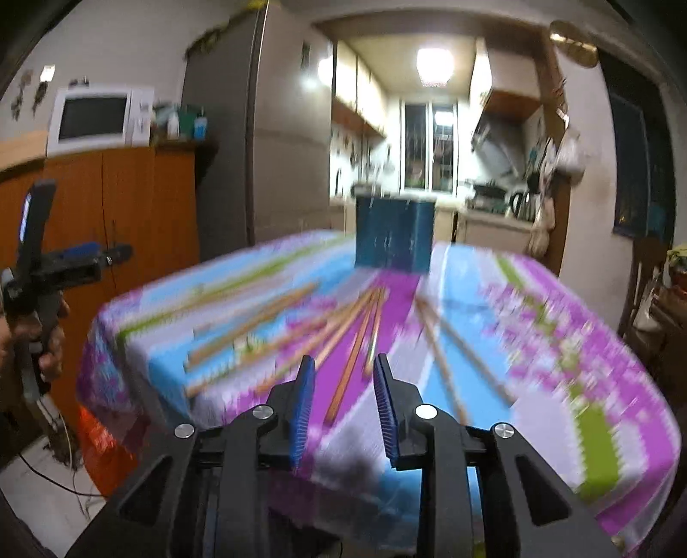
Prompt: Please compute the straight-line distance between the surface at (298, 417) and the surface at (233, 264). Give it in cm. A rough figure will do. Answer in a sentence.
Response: The surface at (233, 264) lies at a distance from the surface at (298, 417) of about 50 centimetres.

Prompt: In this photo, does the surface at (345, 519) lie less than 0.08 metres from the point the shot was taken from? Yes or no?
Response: no

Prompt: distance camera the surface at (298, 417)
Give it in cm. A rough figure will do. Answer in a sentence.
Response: From where the picture was taken, the surface at (298, 417) is about 8 centimetres away.

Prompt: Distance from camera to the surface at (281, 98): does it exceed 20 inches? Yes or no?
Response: yes

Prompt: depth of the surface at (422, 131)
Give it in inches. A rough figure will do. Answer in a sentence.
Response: In camera coordinates, the surface at (422, 131) has a depth of 117 inches.

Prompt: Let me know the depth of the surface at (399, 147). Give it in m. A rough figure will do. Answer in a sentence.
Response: The distance from the camera to the surface at (399, 147) is 3.08 metres.

